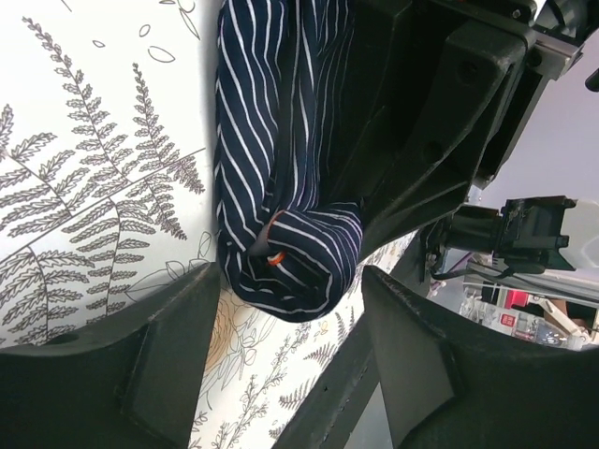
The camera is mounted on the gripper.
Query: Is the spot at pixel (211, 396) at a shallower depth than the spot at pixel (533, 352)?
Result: No
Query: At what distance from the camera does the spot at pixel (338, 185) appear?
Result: 17.8 cm
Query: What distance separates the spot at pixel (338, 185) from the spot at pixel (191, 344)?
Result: 10.2 cm
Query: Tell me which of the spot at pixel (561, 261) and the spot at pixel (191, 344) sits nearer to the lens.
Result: The spot at pixel (191, 344)
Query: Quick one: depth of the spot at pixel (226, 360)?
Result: 17.2 cm
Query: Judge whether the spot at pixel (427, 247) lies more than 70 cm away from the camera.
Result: No
